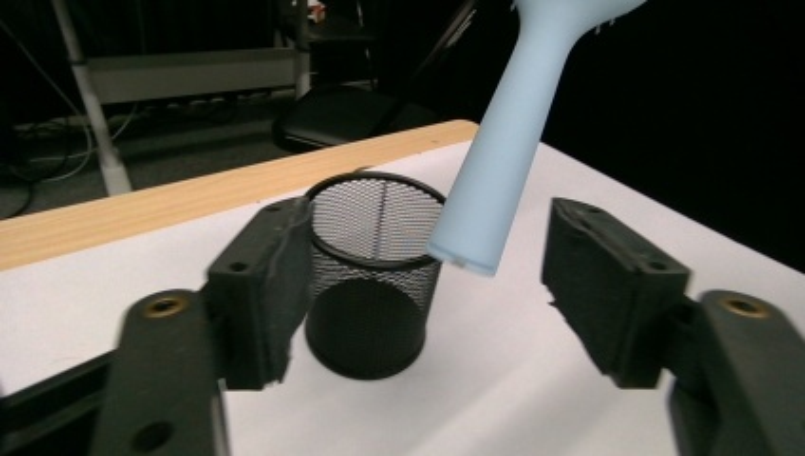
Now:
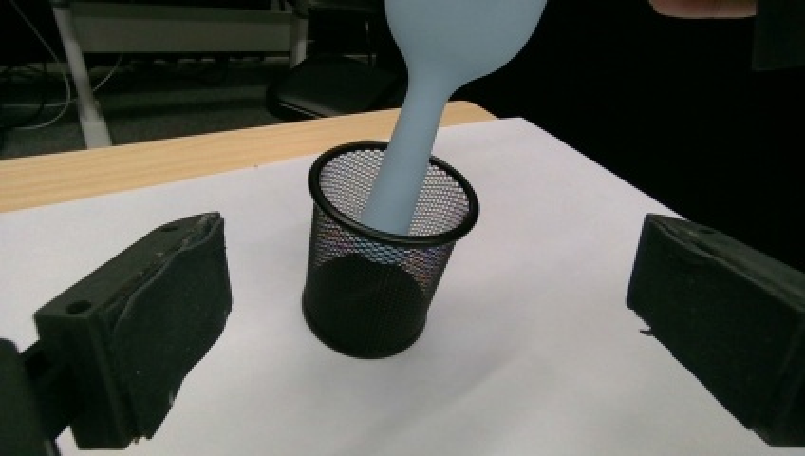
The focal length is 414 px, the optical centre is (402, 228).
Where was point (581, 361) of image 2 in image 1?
[583, 370]
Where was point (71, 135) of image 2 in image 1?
[93, 183]
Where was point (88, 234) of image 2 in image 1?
[104, 279]
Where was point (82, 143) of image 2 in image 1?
[104, 190]
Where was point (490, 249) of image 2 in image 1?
hidden
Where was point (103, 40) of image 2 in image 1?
[119, 91]
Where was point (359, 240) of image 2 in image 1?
[350, 270]
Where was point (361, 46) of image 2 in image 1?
[363, 73]
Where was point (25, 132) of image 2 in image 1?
[52, 183]
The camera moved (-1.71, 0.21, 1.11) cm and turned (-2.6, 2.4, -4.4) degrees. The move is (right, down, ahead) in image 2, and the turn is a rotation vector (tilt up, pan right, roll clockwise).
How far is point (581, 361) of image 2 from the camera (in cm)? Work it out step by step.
Same point in image 1: (583, 370)
Lens distortion: small
Without the rotation = (583, 370) rotated by (2.6, -2.4, 4.4) degrees = (550, 359)
Disparity in x = 550 − 581 = -31 px
Pixels from centre = 550 − 402 = 148 px
Depth = (focal length × move right − pixels from centre × move ahead) ÷ disparity = (414 × (-1.71) − 148 × 1.11) ÷ (-31) = (-707.94 − 164.28) ÷ (-31) = -872.22 ÷ (-31) = 28.1 cm
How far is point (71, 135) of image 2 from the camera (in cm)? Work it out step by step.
Same point in image 1: (93, 183)
Lens distortion: small
Without the rotation = (93, 183) rotated by (2.6, -2.4, 4.4) degrees = (68, 137)
Disparity in x = 68 − 71 = -3 px, too small to triangulate
Estimated depth ≈ 134.5 cm
